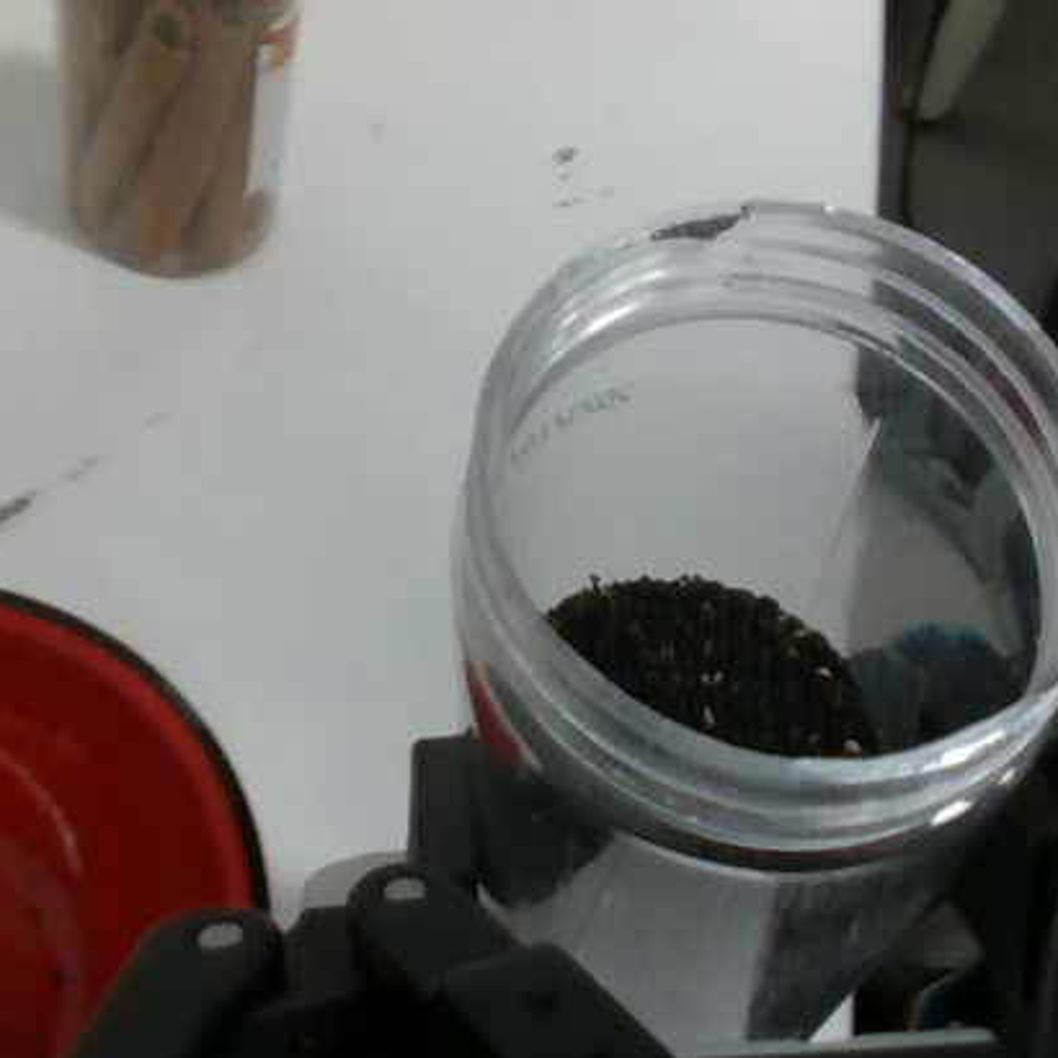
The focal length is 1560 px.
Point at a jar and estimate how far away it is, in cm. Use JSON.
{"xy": [176, 83], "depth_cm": 39.6}
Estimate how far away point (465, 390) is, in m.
0.459
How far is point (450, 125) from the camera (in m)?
0.508
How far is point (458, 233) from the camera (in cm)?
48.7
